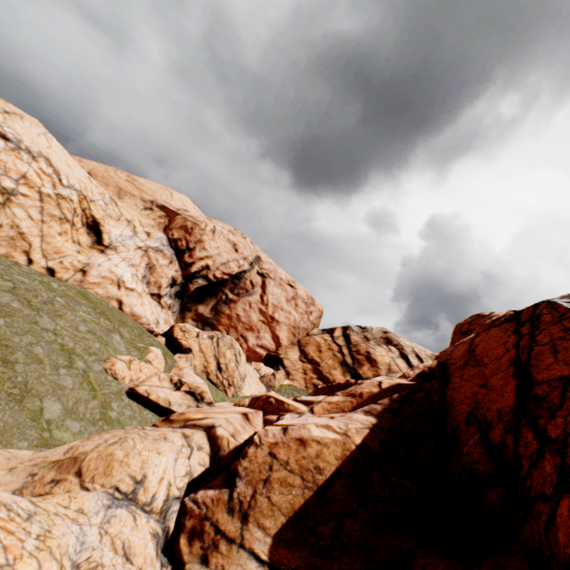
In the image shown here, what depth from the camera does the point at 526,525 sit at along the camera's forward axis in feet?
29.4

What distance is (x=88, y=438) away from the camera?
1230 cm

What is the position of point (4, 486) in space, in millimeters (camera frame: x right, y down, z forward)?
(-8339, 6005, 8484)

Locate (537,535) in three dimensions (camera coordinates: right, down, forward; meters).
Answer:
(7.47, 7.42, 8.43)

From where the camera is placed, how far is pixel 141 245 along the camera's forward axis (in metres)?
33.3

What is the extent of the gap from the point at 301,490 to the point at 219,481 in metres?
3.27

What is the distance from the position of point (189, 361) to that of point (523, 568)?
22.3 metres

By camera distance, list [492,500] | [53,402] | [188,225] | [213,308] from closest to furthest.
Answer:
[492,500]
[53,402]
[188,225]
[213,308]

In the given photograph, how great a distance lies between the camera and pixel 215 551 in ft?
29.6

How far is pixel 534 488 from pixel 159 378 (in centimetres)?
1985

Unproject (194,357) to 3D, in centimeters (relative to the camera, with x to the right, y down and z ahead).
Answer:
(-822, 660, 2591)

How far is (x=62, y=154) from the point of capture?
27250 millimetres

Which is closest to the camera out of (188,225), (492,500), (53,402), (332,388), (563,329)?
(492,500)

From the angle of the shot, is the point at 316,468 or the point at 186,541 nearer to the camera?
the point at 186,541

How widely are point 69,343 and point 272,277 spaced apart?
1190 inches

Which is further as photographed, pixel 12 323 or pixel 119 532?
pixel 12 323

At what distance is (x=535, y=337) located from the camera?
42.0ft

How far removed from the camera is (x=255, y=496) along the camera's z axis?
10.3 m

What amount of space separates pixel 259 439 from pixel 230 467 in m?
1.85

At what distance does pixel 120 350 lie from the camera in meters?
20.1

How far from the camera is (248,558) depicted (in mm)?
8922

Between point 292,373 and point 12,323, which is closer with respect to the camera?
point 12,323

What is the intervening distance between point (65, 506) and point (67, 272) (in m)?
23.5
